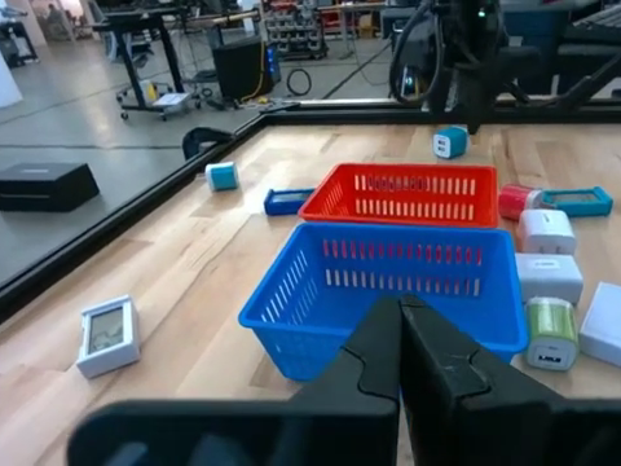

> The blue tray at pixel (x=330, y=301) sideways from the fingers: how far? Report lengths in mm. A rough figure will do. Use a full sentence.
The left/right gap between the gripper fingers and the blue tray at pixel (x=330, y=301) measures 33 mm left.
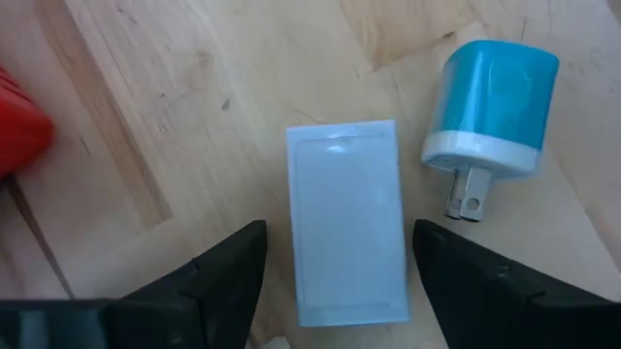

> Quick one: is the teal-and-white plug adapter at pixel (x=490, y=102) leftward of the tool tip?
No
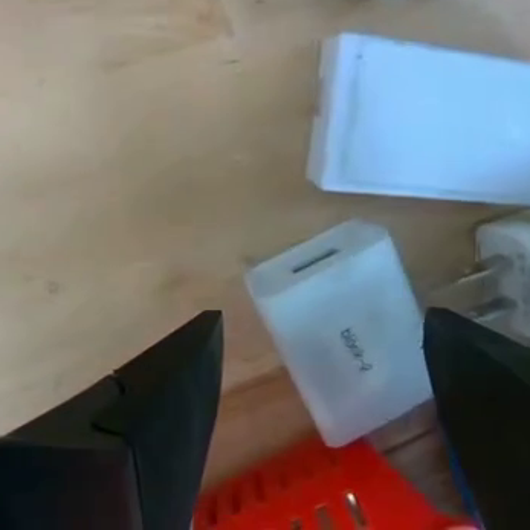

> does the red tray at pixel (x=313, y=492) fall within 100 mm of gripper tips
Yes
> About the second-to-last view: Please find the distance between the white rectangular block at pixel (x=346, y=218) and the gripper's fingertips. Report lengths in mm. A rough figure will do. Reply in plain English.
Straight-line range from the fingertips to the white rectangular block at pixel (x=346, y=218): 18 mm.
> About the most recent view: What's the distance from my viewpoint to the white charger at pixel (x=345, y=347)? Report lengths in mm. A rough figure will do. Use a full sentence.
Looking through the camera, the white charger at pixel (x=345, y=347) is about 123 mm away.
